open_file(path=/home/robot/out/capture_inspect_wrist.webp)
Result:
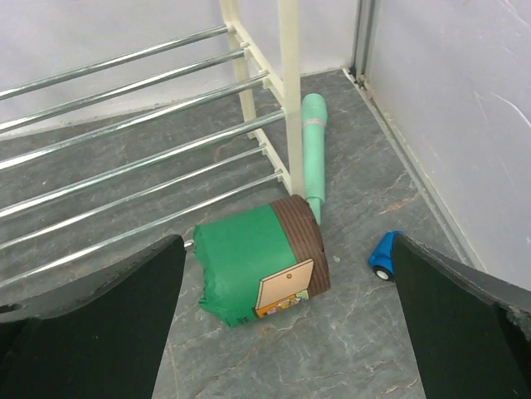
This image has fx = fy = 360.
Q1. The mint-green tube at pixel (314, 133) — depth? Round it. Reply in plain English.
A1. Roughly 53 cm.

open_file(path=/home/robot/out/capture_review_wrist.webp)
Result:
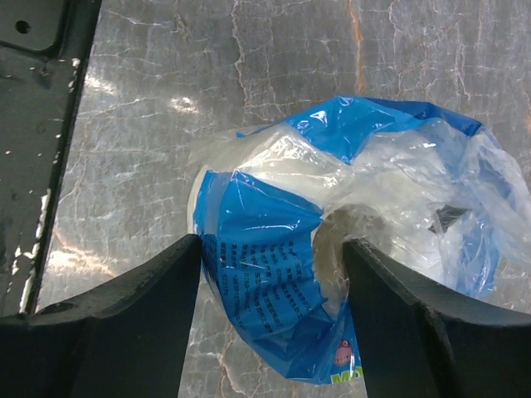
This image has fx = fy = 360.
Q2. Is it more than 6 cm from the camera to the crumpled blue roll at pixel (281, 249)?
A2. Yep

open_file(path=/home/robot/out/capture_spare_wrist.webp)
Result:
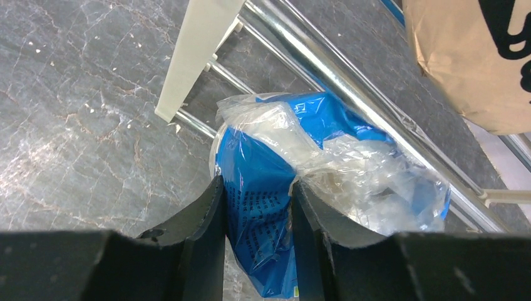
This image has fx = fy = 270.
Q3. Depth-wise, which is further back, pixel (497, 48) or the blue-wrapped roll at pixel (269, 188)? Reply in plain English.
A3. The blue-wrapped roll at pixel (269, 188), by depth.

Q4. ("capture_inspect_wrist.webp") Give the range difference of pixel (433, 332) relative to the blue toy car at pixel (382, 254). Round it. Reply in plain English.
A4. Looks like -31 cm.

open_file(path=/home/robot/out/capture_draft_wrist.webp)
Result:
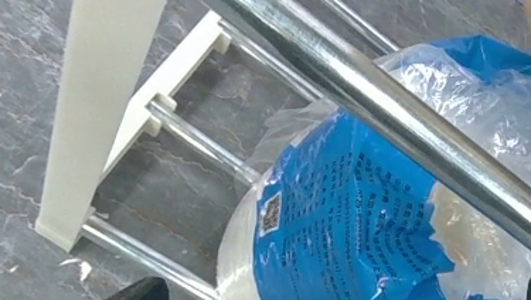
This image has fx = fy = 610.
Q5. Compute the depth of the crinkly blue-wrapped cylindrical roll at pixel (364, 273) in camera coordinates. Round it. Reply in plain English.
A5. Somewhere near 15 cm.

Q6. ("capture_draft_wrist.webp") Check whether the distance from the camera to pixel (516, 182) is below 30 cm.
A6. Yep

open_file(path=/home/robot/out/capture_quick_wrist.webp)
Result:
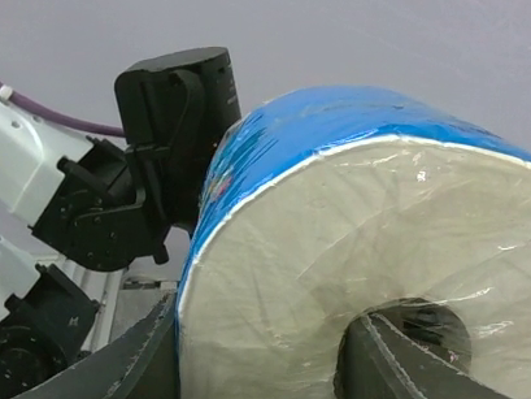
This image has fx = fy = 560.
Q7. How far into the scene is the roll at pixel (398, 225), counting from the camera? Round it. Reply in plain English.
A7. Estimated at 11 cm.

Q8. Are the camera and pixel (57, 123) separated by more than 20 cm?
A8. Yep

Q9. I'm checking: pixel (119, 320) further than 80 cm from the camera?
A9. Nope

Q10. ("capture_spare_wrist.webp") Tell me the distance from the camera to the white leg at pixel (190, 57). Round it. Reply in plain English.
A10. It's roughly 14 cm from the lens.

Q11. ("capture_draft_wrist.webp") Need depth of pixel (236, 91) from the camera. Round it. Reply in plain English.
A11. Estimated at 33 cm.

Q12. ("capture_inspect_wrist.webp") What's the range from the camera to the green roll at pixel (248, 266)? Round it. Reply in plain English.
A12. Its depth is about 35 cm.

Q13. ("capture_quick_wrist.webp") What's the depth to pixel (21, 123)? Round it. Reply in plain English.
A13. Close to 35 cm.

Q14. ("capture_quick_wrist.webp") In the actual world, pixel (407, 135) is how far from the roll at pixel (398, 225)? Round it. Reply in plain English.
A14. It comes to 2 cm.

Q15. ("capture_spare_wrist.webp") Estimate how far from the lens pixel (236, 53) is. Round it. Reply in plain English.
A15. Somewhere near 29 cm.

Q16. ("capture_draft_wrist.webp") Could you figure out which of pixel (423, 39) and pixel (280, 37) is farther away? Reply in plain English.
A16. Pixel (423, 39) is further.

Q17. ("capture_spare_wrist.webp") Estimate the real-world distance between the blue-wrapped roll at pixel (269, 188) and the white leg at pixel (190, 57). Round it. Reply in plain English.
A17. approx 8 cm

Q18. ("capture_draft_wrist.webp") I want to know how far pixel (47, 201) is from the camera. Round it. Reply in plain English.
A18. The camera is 23 cm from pixel (47, 201).

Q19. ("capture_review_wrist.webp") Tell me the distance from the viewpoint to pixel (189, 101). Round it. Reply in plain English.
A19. I'd estimate 21 cm.

